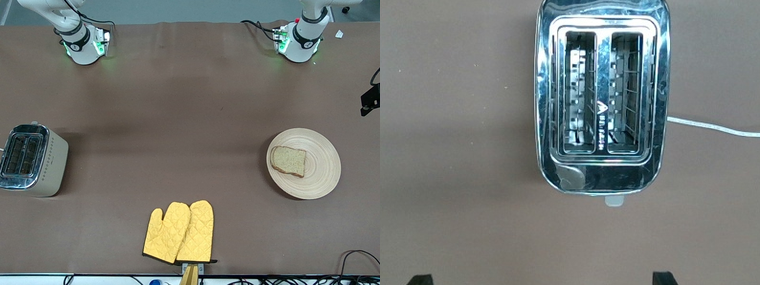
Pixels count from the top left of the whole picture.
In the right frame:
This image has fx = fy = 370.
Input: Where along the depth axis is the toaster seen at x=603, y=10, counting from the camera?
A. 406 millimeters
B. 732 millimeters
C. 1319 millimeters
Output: A
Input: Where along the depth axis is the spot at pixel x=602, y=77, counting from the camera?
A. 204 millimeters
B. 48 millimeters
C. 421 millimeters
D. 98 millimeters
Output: C
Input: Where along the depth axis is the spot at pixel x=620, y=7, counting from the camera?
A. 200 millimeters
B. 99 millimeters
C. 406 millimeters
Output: C
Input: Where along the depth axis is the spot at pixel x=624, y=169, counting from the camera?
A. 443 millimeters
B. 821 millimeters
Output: A
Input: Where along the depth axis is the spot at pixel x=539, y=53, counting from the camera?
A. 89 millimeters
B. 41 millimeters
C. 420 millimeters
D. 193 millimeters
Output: C
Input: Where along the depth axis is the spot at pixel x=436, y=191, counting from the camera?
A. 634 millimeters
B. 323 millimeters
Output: A
